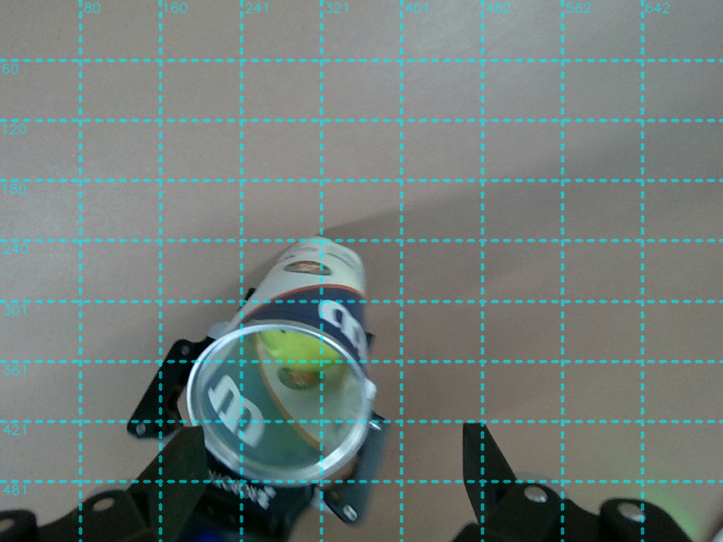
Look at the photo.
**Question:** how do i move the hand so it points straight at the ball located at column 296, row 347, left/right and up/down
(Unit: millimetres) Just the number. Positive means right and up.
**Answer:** -25, 11

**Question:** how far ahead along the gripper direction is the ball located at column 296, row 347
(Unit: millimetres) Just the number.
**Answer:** 74

